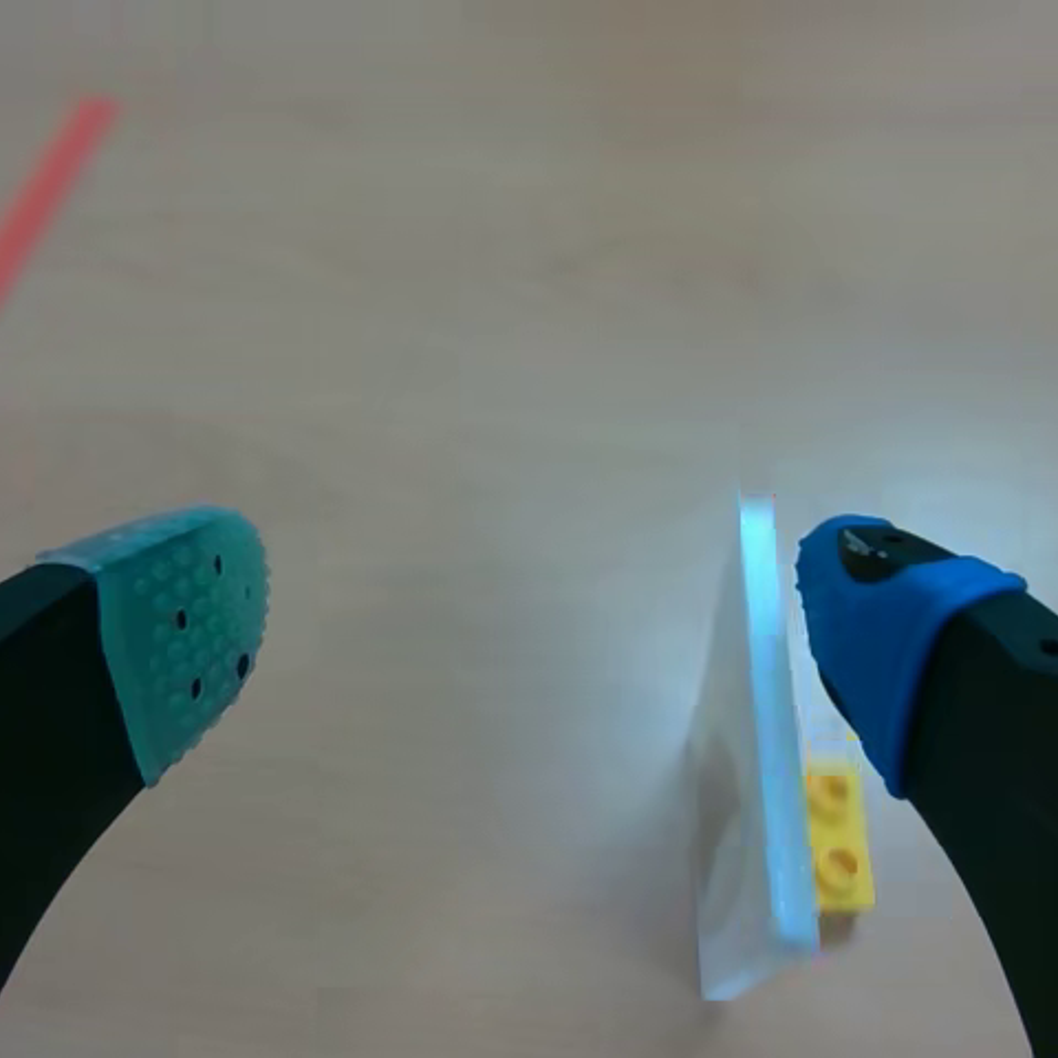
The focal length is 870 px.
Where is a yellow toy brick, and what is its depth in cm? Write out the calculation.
Location: (832, 783)
Opposite edges: (828, 763), (848, 912)
Apparent size = √((848 - 828)² + (912 - 763)²) = 150 px
True size ≈ 3.3 cm
Depth = focal length · true size / apparent size = 870 · 3.3 / 150 = 19.1 cm
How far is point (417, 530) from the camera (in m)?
0.267
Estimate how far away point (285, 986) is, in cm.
20.6
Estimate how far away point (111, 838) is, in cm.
22.5
